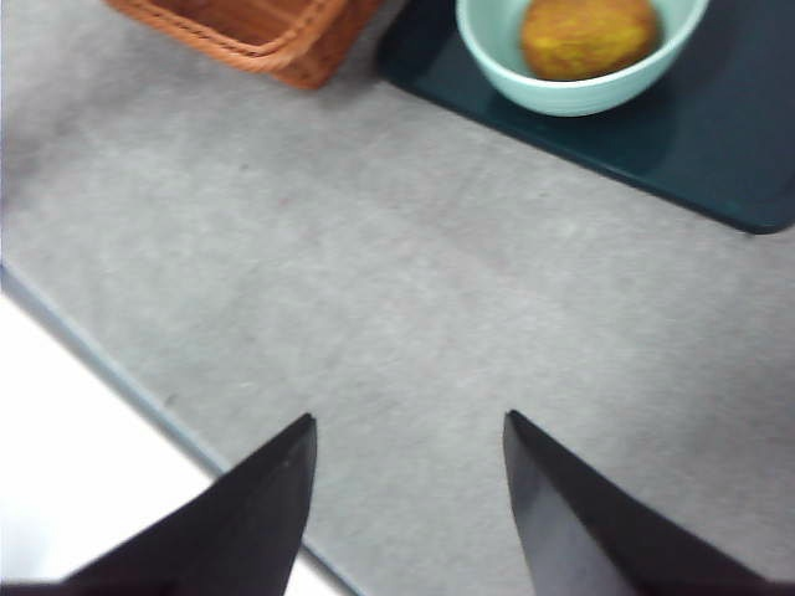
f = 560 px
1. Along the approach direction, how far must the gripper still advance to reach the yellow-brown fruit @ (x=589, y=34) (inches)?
about 8.2 inches
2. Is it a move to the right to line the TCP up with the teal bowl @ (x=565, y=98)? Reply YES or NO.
YES
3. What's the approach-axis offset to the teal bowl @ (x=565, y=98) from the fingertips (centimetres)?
about 18.8 centimetres
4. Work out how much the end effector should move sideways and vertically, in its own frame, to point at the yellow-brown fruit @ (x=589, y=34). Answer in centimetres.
9.2 centimetres right and 9.3 centimetres up
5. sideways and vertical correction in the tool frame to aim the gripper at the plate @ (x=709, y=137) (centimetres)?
15.9 centimetres right and 4.3 centimetres up
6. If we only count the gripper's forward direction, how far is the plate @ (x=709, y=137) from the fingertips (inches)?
about 8.0 inches
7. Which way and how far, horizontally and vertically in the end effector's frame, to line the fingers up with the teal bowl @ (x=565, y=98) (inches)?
3.0 inches right and 2.5 inches up
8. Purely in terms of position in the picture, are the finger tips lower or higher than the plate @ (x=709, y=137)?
lower
